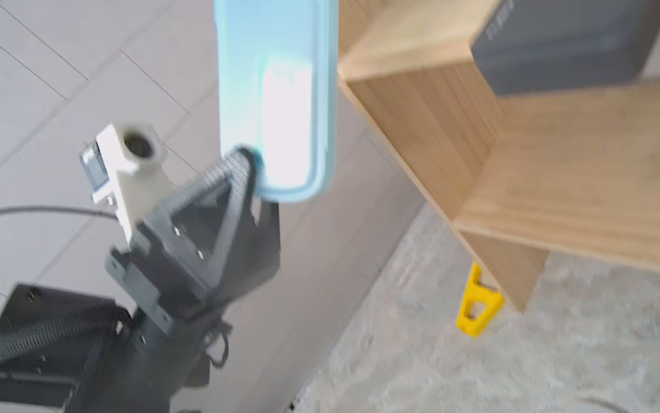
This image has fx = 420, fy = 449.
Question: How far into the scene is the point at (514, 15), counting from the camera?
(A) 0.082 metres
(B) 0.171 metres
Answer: B

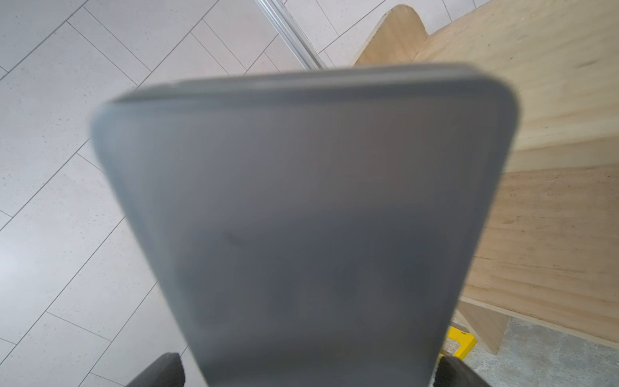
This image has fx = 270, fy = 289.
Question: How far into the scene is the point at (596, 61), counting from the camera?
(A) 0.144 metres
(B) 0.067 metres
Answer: A

